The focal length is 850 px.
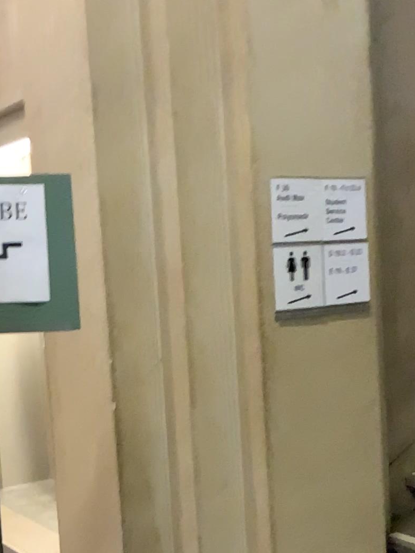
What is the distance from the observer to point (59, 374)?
3065 mm

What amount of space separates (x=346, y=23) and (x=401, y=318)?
4.08 ft

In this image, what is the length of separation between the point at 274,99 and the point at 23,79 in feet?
3.05

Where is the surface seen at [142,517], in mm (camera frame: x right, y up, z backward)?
(-222, -827, -2862)

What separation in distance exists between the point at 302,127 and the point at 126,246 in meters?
0.69

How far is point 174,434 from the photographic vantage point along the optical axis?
2.82m

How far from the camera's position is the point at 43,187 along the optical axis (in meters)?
2.21

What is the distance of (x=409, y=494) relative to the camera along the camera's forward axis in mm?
3448

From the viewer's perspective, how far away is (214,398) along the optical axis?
9.23 feet

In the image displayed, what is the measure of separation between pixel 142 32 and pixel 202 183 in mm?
518

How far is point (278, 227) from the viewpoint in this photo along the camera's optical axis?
109 inches

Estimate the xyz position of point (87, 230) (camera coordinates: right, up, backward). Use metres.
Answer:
(-0.41, 0.15, -2.91)

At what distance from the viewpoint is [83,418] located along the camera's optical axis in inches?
112

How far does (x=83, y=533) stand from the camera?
9.58 feet

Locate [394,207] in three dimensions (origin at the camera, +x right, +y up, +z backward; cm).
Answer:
(76, 28, -352)

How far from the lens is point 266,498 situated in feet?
9.08
